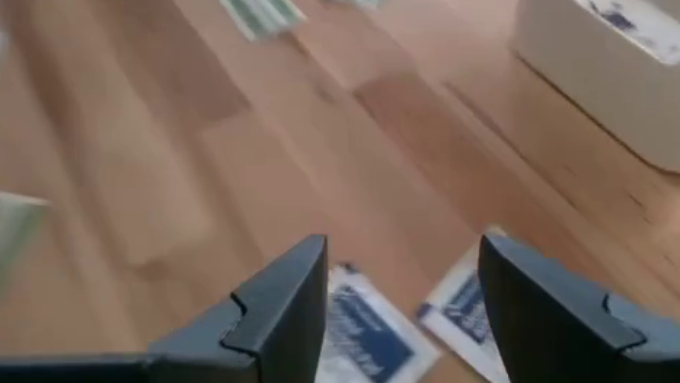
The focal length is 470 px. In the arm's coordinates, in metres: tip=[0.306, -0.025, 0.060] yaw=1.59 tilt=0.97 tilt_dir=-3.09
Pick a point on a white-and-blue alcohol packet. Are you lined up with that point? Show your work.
White-and-blue alcohol packet: pixel (380, 354)
Spot straight below the gripper: (402, 342)
Error right in the picture ≈ -0.008 m
Error up in the picture ≈ -0.004 m
Picture right, in the arm's axes = (cos(yaw), sin(yaw)) = (cos(1.59), sin(1.59)) = (-0.019, 1.000)
Picture up, in the arm's axes = (-sin(yaw), cos(yaw)) = (-1.000, -0.019)
Move = error right · picture right + error up · picture up = -0.008 · (-0.019, 1.000) + (-0.004) · (-1.000, -0.019) = (0.004, -0.008) m
Goal = tip + move = (0.306, -0.025) + (0.004, -0.008) = (0.310, -0.033) m
Distance to move = √(0.004² + (-0.008)²) = 0.009 m
Lined up (within 0.02 m)? 0.009 < 0.02, so yes
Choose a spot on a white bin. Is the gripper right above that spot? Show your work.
White bin: pixel (616, 32)
Spot straight below the gripper: (402, 342)
Error right in the picture ≈ 0.092 m
Error up in the picture ≈ 0.113 m
Picture right, in the arm's axes = (cos(yaw), sin(yaw)) = (cos(1.59), sin(1.59)) = (-0.019, 1.000)
Picture up, in the arm's axes = (-sin(yaw), cos(yaw)) = (-1.000, -0.019)
Move = error right · picture right + error up · picture up = 0.092 · (-0.019, 1.000) + 0.113 · (-1.000, -0.019) = (-0.115, 0.090) m
Goal = tip + move = (0.306, -0.025) + (-0.115, 0.090) = (0.191, 0.065) m
Distance to move = √((-0.115)² + 0.090²) = 0.146 m
Lined up (within 0.02 m)? 0.146 ≥ 0.02, so no
